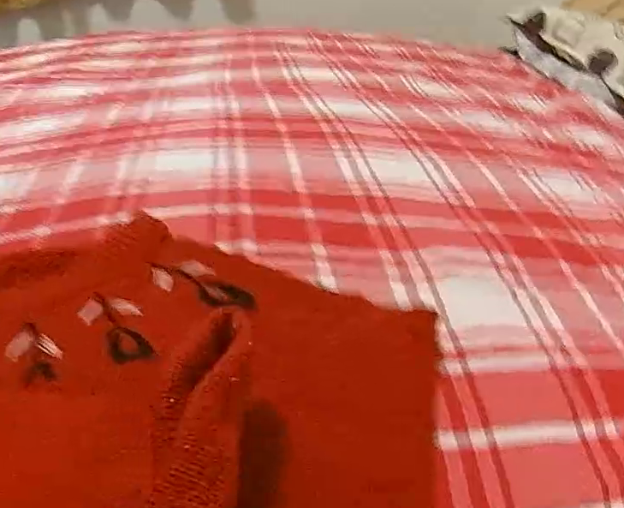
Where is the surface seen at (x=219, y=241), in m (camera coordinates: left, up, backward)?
(0.050, 0.007, -0.287)

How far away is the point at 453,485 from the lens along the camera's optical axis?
17.4cm

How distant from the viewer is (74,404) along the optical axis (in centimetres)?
16.8

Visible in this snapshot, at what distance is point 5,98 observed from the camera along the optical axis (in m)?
0.601

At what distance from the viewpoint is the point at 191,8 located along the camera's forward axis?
6.005ft

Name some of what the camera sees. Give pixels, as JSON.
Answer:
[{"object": "patterned pillow", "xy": [615, 65]}]

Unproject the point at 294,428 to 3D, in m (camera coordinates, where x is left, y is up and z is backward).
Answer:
(0.005, -0.059, -0.171)

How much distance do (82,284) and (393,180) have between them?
23.6 centimetres

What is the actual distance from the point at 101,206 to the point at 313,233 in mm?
136

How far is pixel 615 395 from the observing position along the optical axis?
0.222 m

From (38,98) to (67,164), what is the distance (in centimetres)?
27.6

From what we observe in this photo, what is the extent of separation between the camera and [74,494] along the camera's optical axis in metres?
0.135

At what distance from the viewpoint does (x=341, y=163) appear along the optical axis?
40.2cm

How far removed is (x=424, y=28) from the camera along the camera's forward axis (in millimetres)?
1965

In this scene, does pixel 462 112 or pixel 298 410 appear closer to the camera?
pixel 298 410

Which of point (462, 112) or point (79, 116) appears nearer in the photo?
point (79, 116)

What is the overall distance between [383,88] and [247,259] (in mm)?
455

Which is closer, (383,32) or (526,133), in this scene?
(526,133)
